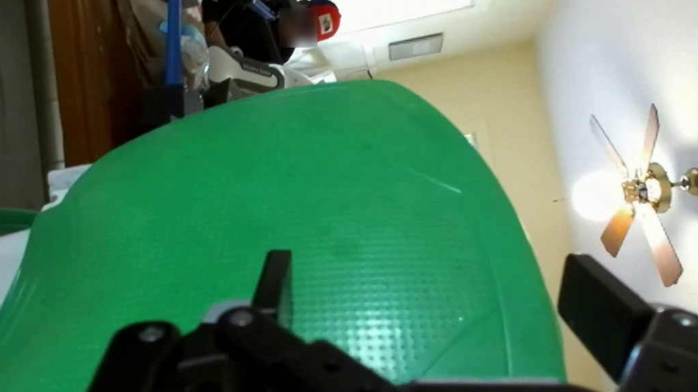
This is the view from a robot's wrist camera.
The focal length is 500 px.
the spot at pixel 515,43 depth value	4.574 m
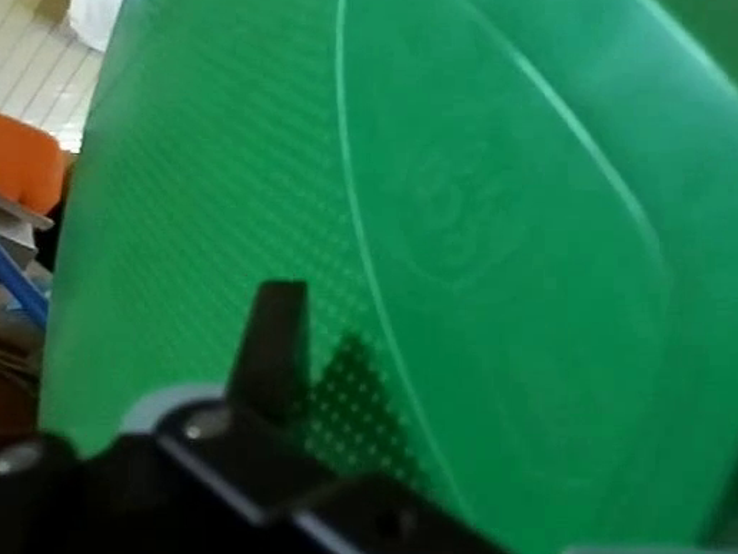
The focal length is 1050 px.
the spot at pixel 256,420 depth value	0.117 m
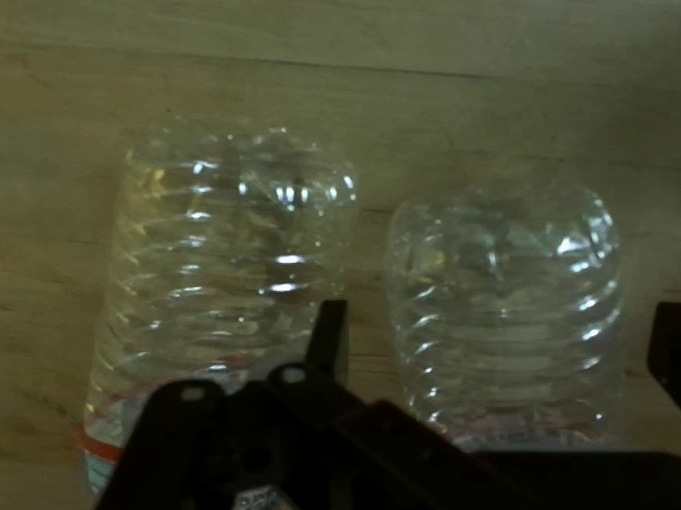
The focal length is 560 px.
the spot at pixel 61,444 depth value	0.266 m
